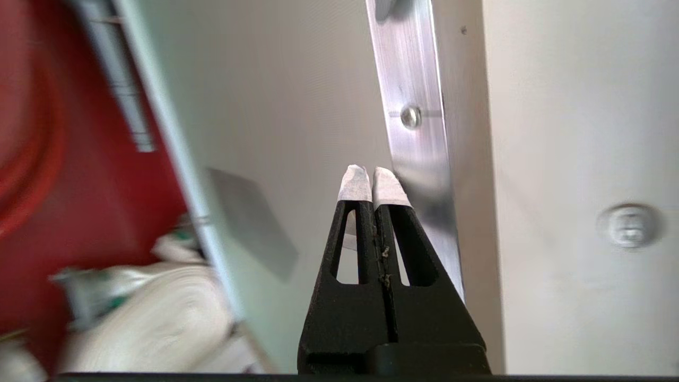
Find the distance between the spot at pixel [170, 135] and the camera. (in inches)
22
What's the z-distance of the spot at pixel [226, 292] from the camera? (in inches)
26
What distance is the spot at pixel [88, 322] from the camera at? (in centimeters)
54
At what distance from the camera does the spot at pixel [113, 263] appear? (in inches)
26
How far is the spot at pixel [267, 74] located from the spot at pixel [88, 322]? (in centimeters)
50
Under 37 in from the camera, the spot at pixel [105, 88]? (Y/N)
Y.
